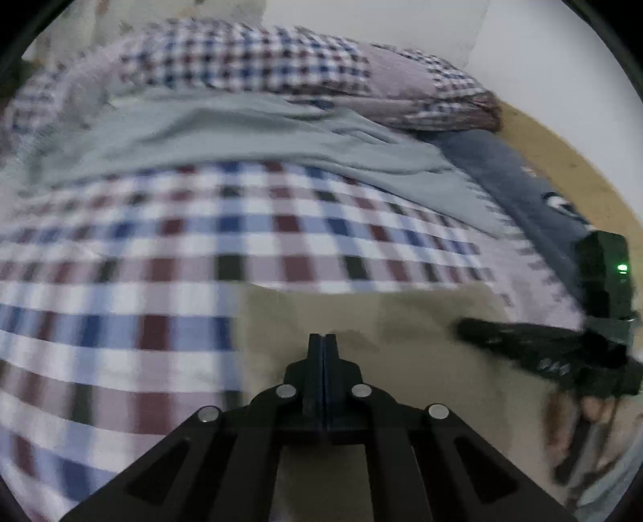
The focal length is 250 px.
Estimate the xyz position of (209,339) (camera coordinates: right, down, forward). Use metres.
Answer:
(-0.061, 0.035, 0.128)

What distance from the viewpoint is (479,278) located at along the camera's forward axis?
0.916 ft

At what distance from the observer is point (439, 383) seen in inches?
5.65

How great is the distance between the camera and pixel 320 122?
39.6cm

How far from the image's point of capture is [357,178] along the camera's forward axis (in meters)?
0.303

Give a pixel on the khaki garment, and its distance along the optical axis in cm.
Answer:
(402, 321), 16.9 cm

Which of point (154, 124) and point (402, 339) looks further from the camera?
point (154, 124)

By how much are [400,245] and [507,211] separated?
0.550 m

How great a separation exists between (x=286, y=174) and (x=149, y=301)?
19.5 centimetres

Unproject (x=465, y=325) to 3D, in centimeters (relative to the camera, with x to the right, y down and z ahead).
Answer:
(12.3, 3.9, 17.5)

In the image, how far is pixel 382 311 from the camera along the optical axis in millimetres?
170

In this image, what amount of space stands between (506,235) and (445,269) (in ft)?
1.152

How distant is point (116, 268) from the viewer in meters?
0.135

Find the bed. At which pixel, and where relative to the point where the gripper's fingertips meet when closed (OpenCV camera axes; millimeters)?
(201, 241), offset (-87, -62, 40)

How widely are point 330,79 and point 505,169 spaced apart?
587mm

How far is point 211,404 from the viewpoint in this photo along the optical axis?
0.106 metres

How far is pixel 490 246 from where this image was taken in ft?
1.138

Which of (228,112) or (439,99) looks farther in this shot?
(439,99)

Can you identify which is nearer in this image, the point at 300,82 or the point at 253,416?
the point at 253,416
